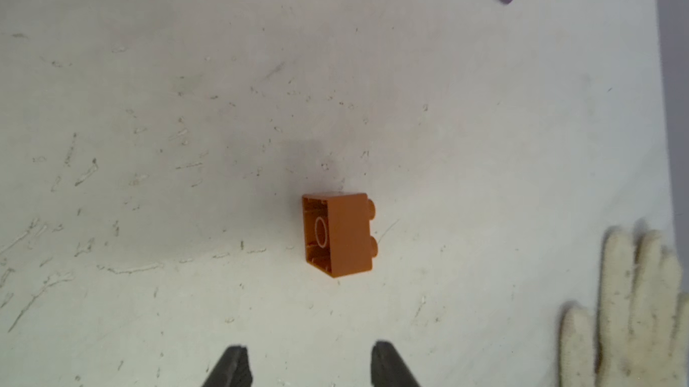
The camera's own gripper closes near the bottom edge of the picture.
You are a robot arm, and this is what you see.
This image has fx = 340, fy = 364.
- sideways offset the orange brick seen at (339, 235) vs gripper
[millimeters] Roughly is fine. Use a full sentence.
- The left/right gap between the gripper fingers and the orange brick seen at (339, 235) measures 13 millimetres to the right.
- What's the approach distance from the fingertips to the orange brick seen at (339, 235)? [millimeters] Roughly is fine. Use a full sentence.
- Only counting the approach direction, the orange brick seen at (339, 235) is forward of the fingertip plane by 54 millimetres.
